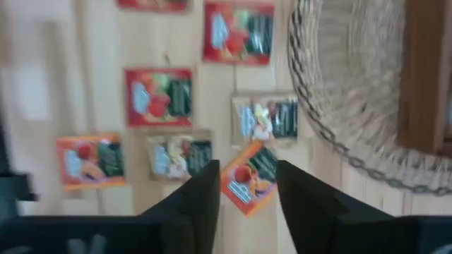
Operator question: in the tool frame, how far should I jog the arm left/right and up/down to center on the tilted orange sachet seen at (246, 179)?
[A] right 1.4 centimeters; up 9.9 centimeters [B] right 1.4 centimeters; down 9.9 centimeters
B
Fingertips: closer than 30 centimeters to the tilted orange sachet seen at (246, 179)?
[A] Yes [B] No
A
